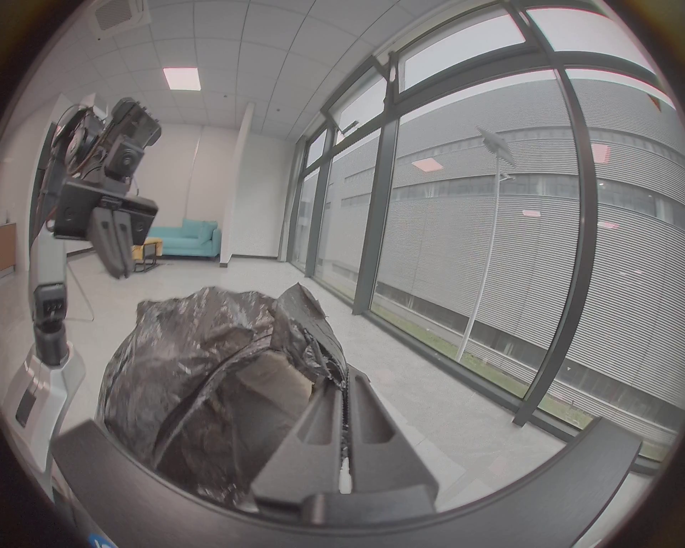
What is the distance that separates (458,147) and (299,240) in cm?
307.1

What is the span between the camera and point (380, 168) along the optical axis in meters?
1.469

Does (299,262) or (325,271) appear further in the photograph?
(299,262)

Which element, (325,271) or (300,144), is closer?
(325,271)

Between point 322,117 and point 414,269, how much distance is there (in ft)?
10.363

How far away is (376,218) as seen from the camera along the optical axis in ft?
5.172

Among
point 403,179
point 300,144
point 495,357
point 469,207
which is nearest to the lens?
point 495,357

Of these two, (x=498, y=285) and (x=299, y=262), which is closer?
(x=498, y=285)

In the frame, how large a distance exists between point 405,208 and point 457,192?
463 millimetres

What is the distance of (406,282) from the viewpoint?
55.58 inches

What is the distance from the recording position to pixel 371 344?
1291 millimetres

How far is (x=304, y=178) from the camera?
3.455m

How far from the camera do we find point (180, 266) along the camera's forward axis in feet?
7.953

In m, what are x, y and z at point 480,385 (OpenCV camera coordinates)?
(0.785, 0.625, 0.804)

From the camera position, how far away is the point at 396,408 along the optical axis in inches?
28.43

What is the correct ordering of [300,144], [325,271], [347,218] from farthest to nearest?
[300,144] → [325,271] → [347,218]

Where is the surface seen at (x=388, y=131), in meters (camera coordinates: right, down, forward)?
(0.422, -1.311, 1.405)

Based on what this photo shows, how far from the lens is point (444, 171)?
1.091 metres

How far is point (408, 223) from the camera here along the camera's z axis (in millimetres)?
1395

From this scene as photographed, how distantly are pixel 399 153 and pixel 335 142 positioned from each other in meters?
1.585

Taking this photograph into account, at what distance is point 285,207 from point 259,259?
1286 mm

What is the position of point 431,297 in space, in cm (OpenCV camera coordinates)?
(61.9, 15.6, 120.8)

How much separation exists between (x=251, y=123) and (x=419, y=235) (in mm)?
3787
